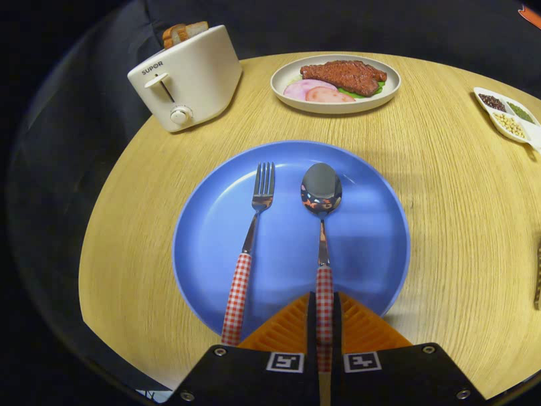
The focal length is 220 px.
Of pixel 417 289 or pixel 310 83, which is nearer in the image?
pixel 417 289

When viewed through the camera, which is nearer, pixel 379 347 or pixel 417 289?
pixel 379 347

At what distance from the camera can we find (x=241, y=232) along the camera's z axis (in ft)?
0.683

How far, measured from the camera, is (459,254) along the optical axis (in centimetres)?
14.0

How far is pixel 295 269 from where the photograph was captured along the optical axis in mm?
178

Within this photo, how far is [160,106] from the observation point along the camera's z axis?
0.284 metres

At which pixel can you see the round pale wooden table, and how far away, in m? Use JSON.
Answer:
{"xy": [467, 225], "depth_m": 0.149}

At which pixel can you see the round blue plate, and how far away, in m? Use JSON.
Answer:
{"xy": [360, 238], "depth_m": 0.170}

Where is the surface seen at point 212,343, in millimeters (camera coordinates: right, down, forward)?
(-68, 154, 169)

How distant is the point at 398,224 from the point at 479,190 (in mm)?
130

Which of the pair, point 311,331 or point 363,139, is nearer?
point 311,331

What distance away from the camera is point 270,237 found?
199 millimetres

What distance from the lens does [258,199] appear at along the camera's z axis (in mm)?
215

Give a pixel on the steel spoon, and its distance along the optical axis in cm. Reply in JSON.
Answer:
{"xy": [321, 188], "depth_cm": 18.7}

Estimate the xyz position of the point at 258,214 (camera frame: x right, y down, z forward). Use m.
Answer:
(-0.012, 0.012, 0.210)

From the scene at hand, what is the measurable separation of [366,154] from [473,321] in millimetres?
237

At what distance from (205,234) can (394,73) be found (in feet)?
1.234

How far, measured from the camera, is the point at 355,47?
1.348 feet

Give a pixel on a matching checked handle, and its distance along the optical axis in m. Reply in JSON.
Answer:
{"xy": [238, 294], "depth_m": 0.151}

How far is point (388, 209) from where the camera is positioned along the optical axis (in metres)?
0.164

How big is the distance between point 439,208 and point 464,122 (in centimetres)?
18.5
